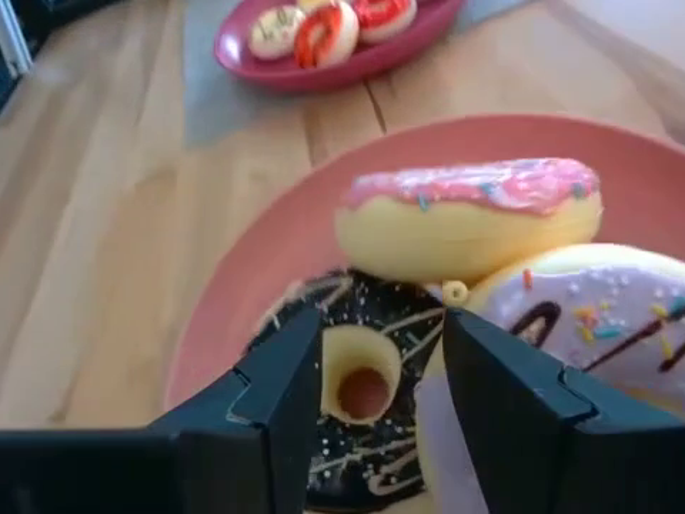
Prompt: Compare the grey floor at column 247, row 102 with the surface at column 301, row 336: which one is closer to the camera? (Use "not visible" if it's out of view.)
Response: not visible

Prompt: Give the pixel coordinates of the dark brown donut. (Use "not visible" if it's out of view.)
Response: column 373, row 309

Prompt: Estimate the camera's range to the surface at column 350, row 290. Spell it out.
Response: sixteen centimetres

Prompt: Which sits in front relative to the camera, the surface at column 378, row 196 or the surface at column 458, row 92?
Response: the surface at column 378, row 196

